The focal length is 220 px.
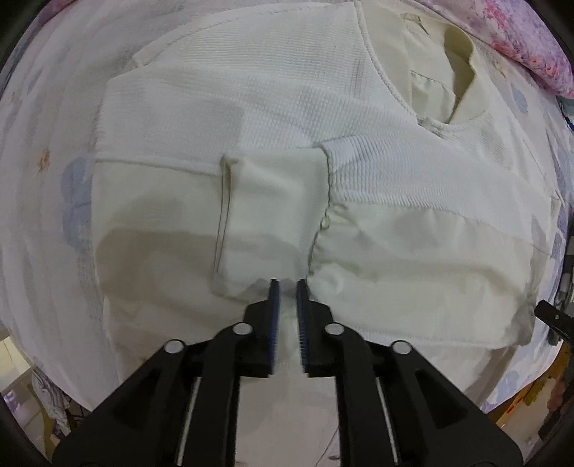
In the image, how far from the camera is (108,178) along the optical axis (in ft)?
0.43

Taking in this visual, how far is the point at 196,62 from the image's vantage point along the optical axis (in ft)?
0.42

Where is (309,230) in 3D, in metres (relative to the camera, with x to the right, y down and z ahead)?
(0.014, 0.000, 0.135)

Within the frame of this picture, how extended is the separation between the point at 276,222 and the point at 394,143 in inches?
3.92

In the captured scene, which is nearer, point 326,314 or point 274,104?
point 326,314

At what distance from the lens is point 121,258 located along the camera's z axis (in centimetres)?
13.8

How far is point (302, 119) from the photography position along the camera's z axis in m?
0.13

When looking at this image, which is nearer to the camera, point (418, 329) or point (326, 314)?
point (326, 314)

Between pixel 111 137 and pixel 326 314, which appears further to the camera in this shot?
pixel 111 137

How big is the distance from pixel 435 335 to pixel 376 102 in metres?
0.20

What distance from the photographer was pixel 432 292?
14.3cm

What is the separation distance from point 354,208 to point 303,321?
0.08m

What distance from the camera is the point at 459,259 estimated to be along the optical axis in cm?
14.0

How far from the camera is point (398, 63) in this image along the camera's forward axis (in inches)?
5.42

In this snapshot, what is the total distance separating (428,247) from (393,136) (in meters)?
0.09

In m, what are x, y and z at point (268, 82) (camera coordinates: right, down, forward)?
(-0.013, -0.103, 0.127)

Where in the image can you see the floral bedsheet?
(39,151)

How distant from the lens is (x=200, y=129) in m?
0.13
